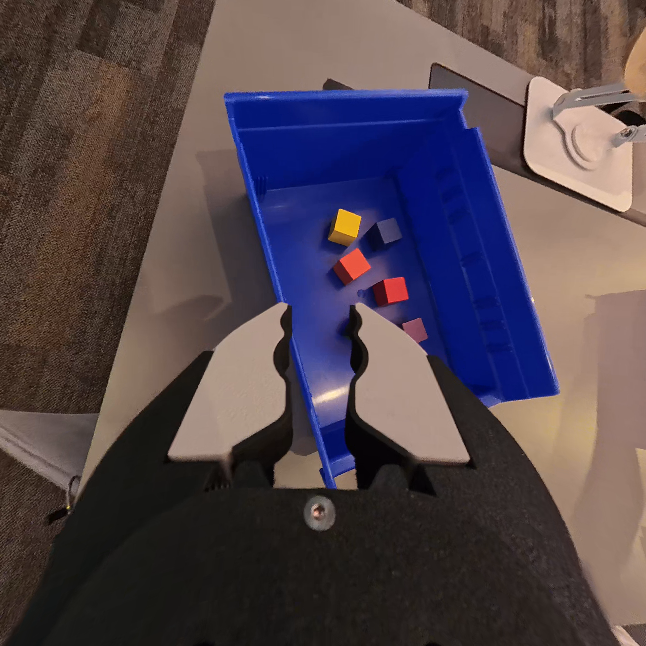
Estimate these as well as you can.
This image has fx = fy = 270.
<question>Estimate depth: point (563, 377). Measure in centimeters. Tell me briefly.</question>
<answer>Around 37.0 cm.</answer>
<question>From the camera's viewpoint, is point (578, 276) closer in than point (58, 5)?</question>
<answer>yes</answer>
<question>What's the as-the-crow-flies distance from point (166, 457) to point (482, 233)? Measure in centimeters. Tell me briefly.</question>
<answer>About 29.2 cm apart.</answer>
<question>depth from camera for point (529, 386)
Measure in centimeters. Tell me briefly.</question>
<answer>Approximately 25.0 cm.</answer>
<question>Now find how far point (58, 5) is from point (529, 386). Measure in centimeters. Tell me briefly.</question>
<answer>Close to 171.2 cm.</answer>
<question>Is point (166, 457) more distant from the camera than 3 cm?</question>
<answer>yes</answer>
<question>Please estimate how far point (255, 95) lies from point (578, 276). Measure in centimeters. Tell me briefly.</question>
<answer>Close to 48.2 cm.</answer>
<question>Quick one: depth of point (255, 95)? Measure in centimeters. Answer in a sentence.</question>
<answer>Its depth is about 18.6 cm.</answer>
